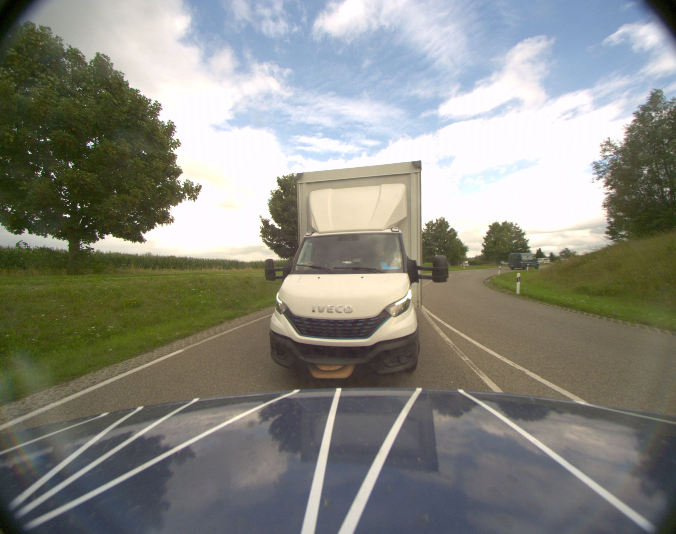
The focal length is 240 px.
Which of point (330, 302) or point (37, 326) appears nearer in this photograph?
point (330, 302)

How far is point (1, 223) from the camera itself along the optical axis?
31.1 feet

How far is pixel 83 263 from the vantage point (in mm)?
11507

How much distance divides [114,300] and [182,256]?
85.3 feet

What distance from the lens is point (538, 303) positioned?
10280 millimetres

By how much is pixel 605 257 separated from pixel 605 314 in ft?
36.4

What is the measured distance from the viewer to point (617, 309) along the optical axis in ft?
28.4

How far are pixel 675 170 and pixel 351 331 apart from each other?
2469 centimetres

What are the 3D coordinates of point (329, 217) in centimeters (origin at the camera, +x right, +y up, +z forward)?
(-19, 97, 442)

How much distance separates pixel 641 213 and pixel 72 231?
3447 cm

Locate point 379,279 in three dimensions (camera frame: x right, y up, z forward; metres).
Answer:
(0.55, -0.14, 3.30)

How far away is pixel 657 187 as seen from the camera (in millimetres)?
16343

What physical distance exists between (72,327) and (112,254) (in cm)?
2286

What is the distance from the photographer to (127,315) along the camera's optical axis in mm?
6632

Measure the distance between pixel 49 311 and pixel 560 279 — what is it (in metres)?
23.7

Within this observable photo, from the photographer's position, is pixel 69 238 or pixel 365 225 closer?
pixel 365 225

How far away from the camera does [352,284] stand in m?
3.10

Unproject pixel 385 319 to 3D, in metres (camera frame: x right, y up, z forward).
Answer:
(0.51, -0.56, 2.65)

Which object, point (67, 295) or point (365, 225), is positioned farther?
point (67, 295)

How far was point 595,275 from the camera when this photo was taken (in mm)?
13453

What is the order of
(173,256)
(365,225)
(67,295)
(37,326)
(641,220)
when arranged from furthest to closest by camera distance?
(173,256)
(641,220)
(67,295)
(37,326)
(365,225)

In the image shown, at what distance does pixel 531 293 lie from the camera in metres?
11.8

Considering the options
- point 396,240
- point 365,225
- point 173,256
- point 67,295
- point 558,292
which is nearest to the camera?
point 365,225
